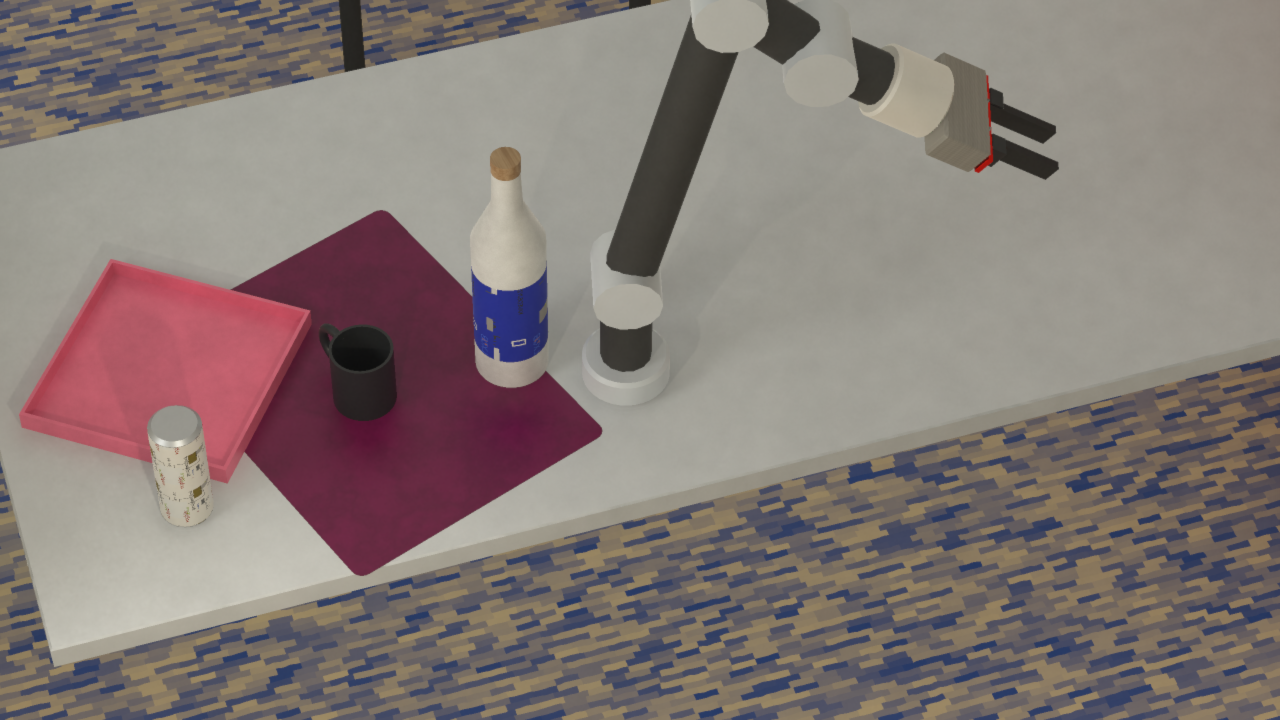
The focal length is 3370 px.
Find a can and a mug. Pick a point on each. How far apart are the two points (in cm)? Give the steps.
Can: pixel (180, 465), depth ≈ 327.0 cm
Mug: pixel (360, 370), depth ≈ 347.4 cm
Offset in the image plane ≈ 18.3 cm
Depth offset = 347.4 − 327.0 = 20.4 cm
Straight-line distance = √(offset in the image plane² + depth offset²) = √(18.3² + 20.4²) = 27.4 cm
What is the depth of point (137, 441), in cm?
341.5
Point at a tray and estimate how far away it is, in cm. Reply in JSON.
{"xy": [165, 362], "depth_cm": 348.4}
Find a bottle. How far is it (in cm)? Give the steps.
Pixel: (509, 281)
Opposite edges: (471, 269), (546, 265)
Apparent size = √((546 − 471)² + (269 − 265)²) = 75 px
Physical size ≈ 7.5 cm
Depth = focal length × physical size / apparent size = 3370 × 7.5 / 75 = 337.0 cm
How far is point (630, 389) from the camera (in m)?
3.431
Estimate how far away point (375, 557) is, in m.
3.325
